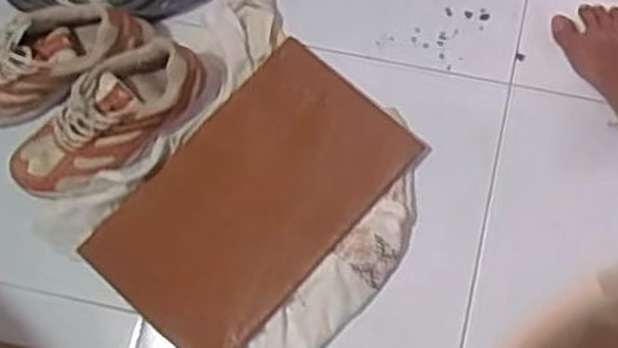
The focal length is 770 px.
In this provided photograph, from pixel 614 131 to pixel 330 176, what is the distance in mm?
391

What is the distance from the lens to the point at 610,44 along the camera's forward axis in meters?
0.98

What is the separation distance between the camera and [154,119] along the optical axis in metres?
0.99

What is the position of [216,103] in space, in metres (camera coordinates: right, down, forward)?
(-0.121, -0.095, 1.049)

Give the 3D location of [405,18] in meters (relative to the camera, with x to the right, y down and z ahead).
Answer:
(0.135, -0.219, 1.067)

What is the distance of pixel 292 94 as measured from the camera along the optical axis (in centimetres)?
104.1

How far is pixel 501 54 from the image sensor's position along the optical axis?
103.2 centimetres

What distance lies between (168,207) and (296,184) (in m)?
0.17

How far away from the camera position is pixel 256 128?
103.0 cm

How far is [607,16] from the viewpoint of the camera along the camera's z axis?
3.309 ft

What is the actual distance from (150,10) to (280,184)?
322mm

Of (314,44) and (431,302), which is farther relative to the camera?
(314,44)

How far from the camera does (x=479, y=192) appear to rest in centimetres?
98.9

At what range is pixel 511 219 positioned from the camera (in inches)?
38.77

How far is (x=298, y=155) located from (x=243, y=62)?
15.6cm

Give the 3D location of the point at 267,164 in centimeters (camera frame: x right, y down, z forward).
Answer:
(-5.3, -1.2, 101.4)

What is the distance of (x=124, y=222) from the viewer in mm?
1015

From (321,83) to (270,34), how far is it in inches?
4.08

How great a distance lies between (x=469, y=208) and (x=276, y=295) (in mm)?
270
